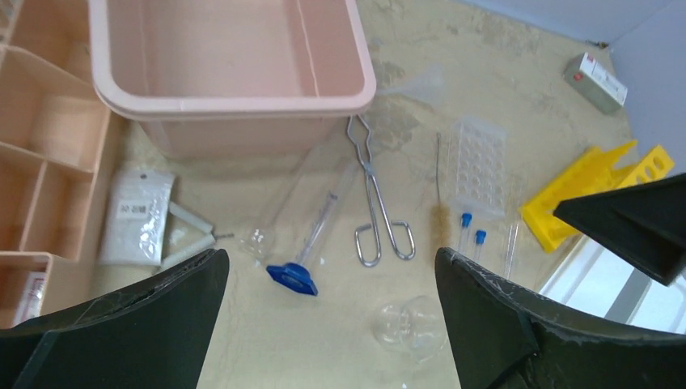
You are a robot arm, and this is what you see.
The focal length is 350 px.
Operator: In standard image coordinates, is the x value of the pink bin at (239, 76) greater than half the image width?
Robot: no
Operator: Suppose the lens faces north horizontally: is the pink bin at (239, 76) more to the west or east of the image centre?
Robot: west
